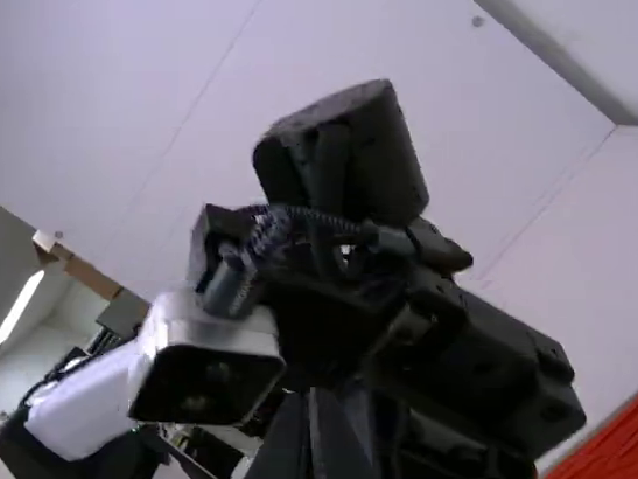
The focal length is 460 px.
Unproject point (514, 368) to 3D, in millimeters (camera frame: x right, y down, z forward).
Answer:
(61, 40, 142)

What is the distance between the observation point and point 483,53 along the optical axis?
2.466 ft

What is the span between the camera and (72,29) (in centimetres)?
73.2

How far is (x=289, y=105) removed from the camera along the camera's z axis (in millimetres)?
771

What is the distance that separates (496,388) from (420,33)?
0.713 meters

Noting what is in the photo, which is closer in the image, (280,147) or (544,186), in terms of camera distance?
(280,147)

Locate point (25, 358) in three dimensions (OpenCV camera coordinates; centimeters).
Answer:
(-308.8, 124.4, 466.4)

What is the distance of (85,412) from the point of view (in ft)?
1.017

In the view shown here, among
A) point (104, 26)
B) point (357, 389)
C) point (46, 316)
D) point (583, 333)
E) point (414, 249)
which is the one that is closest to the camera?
point (357, 389)

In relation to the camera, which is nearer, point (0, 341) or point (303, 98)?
point (303, 98)

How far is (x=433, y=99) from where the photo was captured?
77.0 cm

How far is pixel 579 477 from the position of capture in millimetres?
464

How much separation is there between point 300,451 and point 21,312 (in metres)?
5.288

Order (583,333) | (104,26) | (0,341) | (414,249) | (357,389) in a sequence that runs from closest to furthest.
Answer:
(357,389), (414,249), (583,333), (104,26), (0,341)

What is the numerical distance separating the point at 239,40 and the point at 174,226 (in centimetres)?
34.0

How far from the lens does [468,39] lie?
2.446 ft

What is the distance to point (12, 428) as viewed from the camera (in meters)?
0.316

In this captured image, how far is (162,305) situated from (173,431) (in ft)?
6.579

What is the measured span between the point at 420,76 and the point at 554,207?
32.3 centimetres

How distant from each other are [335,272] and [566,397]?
0.084 m

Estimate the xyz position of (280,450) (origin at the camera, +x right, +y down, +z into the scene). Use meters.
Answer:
(-0.006, 0.031, 0.067)

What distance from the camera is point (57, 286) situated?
4.794 meters
